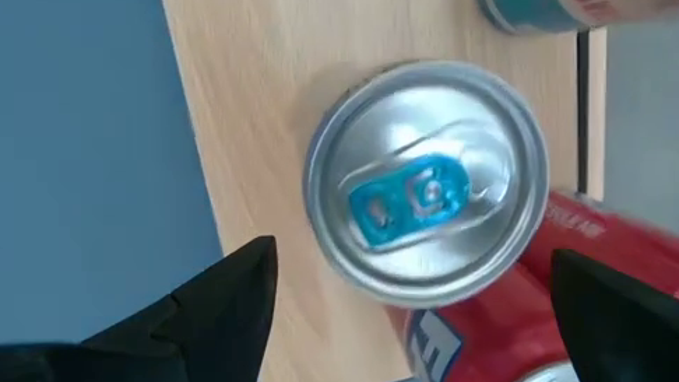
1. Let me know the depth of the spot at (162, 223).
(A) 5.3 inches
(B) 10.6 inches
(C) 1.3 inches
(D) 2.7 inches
B
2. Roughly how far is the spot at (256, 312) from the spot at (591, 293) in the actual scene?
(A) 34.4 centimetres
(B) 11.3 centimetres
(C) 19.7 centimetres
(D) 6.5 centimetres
D
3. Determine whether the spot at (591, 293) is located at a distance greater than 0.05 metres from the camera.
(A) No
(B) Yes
B
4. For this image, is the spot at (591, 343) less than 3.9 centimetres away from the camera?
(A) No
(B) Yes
A
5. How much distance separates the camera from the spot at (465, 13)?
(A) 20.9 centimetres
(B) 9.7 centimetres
A
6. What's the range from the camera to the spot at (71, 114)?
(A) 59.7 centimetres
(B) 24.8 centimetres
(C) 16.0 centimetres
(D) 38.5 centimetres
B
